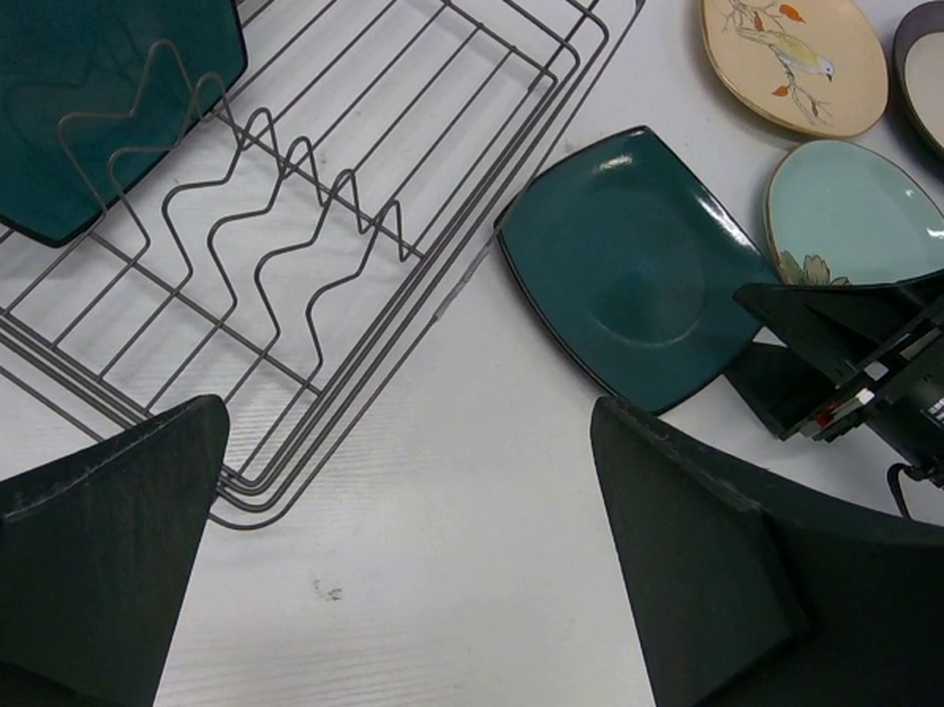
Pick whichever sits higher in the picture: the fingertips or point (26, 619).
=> The fingertips are higher in the picture.
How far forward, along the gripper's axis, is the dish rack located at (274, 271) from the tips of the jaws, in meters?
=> 0.194 meters in the pointing direction.
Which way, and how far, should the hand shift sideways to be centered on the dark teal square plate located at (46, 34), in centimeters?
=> About 16.1 centimeters to the left.
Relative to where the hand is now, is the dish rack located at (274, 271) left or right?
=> Left, I think.
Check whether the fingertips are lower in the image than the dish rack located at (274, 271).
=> Yes.
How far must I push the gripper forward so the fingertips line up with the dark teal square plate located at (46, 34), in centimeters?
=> The dark teal square plate located at (46, 34): 18.5 centimeters.
